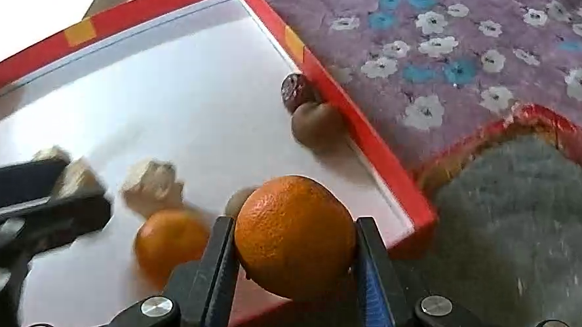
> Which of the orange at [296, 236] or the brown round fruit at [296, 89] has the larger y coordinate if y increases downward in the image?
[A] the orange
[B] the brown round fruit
A
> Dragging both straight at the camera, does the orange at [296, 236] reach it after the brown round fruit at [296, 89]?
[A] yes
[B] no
B
